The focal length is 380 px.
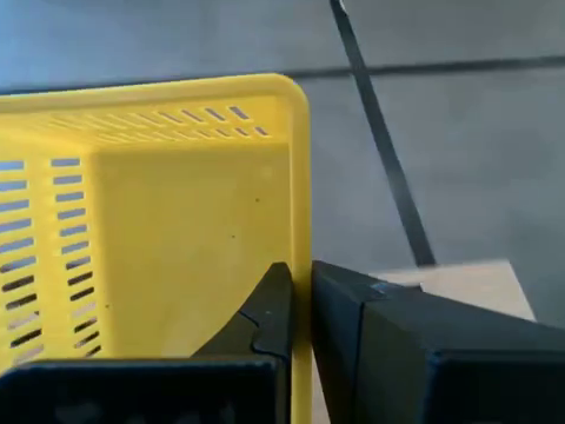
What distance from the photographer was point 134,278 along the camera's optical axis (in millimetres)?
171

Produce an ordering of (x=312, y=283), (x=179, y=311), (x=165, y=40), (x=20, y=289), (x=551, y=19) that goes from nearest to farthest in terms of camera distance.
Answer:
(x=312, y=283) < (x=20, y=289) < (x=179, y=311) < (x=165, y=40) < (x=551, y=19)

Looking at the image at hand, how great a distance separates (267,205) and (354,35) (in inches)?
71.39

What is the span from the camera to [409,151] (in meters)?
1.47

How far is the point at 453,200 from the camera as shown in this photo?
54.18 inches

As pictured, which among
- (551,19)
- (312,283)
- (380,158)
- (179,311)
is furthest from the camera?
(551,19)

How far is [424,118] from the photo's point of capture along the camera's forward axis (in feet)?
5.10

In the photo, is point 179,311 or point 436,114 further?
point 436,114

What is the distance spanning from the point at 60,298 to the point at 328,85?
1598mm

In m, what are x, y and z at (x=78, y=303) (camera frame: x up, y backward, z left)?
(-0.041, -0.166, 0.092)

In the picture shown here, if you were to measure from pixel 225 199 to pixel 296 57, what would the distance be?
1677mm

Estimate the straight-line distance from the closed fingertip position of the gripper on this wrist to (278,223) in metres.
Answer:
0.06

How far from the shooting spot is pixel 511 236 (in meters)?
1.32

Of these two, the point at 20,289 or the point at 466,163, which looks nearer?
the point at 20,289

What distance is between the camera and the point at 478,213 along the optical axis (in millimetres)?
1357

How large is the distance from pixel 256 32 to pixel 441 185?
41.82 inches

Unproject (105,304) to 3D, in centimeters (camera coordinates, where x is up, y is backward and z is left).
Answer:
(-4.3, -17.3, 8.3)

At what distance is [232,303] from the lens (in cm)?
16.9

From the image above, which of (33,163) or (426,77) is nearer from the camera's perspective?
(33,163)

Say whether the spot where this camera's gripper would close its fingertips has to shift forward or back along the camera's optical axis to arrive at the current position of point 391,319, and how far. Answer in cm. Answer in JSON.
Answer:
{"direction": "back", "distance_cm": 5.2}

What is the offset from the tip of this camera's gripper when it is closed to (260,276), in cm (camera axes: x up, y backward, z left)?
(-0.9, -5.8, 1.5)

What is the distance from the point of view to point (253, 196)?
6.51 inches

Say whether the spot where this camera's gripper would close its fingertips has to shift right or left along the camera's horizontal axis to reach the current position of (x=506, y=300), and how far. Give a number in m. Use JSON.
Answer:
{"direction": "right", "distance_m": 0.239}

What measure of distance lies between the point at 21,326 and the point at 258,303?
11.9 cm

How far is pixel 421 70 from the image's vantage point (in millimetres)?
1692

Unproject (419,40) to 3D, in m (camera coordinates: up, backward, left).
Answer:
(0.782, -1.766, -0.623)

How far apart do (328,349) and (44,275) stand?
0.13 m
